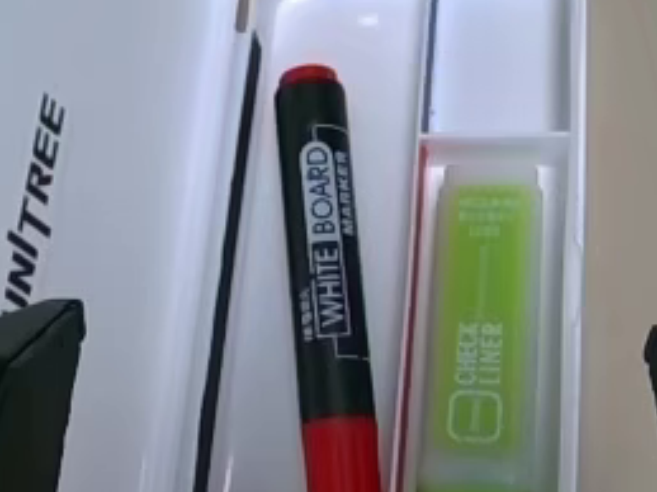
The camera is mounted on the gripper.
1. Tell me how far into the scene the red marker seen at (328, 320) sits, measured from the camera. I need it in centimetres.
23.5cm.
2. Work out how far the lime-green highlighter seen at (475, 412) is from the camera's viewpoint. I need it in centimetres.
22.3cm.
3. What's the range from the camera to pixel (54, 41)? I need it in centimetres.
23.0cm.
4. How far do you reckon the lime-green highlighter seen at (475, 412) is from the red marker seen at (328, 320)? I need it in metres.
0.040m.
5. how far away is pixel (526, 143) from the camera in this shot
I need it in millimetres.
249mm.
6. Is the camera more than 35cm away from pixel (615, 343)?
No.
